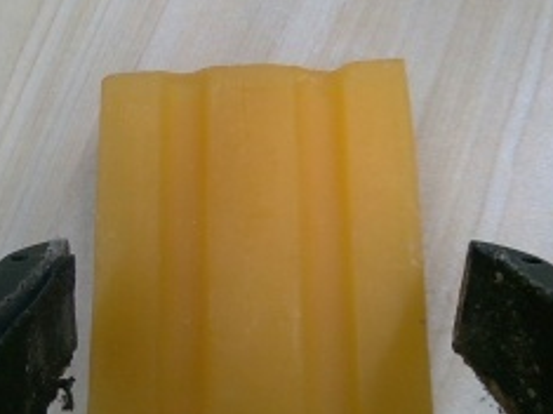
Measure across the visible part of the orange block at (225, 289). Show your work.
Physical size ≈ 6.9 cm
Edges: (95, 289), (424, 289)
Apparent size = 424 − 95 = 329 px
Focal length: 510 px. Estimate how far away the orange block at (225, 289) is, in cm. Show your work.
Depth = focal length × physical size ÷ apparent size = 510 × 6.9 ÷ 329 = 10.7 cm
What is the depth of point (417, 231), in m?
0.11
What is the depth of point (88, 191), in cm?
14.9
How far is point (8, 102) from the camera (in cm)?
15.6
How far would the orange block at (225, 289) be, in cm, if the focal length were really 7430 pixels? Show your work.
Depth = focal length × physical size ÷ apparent size = 7430 × 6.9 ÷ 329 = 155.8 cm
